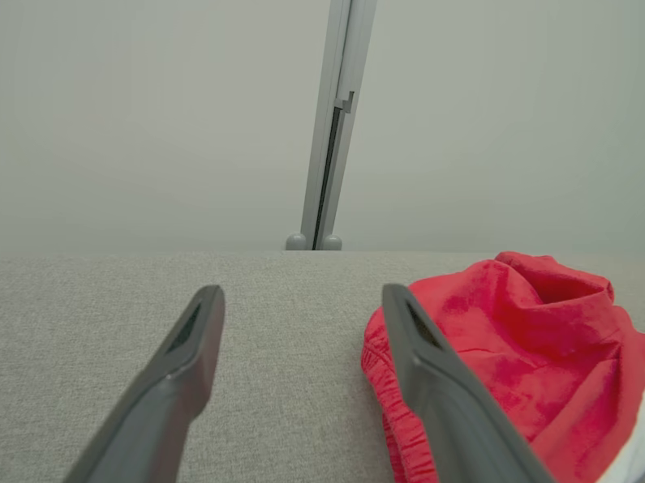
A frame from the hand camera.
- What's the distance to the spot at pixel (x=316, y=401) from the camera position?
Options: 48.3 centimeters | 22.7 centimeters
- 22.7 centimeters
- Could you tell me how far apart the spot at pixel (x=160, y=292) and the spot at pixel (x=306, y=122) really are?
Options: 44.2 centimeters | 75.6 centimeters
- 44.2 centimeters
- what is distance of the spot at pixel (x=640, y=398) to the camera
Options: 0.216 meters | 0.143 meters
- 0.216 meters
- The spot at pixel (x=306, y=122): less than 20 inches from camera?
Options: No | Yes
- No
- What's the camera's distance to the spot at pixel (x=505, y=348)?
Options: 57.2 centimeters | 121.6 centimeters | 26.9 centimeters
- 26.9 centimeters
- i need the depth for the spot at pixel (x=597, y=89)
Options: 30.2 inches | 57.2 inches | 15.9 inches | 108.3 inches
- 30.2 inches
